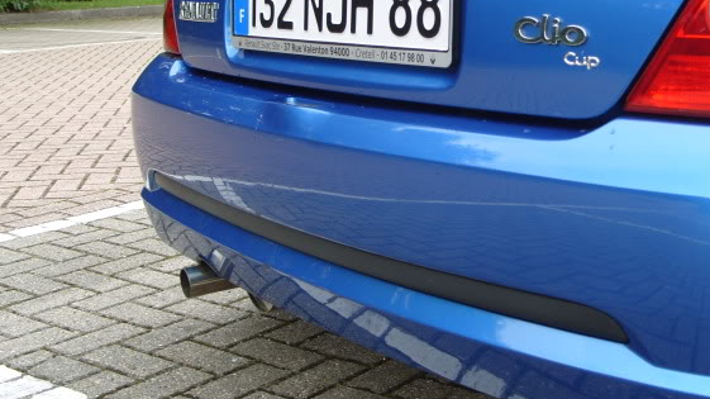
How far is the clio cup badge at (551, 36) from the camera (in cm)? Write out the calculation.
Endpoints: (515, 22), (600, 62)
True size ≈ 10.8 cm
Size in pixels = √((600 - 515)² + (62 - 22)²) = 94 px
Focal length ≈ 1020 px
Distance from the camera = focal length · true size / size in pixels = 1020 · 10.8 / 94 = 117.2 cm
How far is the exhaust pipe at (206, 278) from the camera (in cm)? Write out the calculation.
Endpoints: (184, 295), (234, 284)
True size ≈ 9.0 cm
Size in pixels = √((234 - 184)² + (295 - 284)²) = 51 px
Distance from the camera = focal length · true size / size in pixels = 1020 · 9.0 / 51 = 180.0 cm
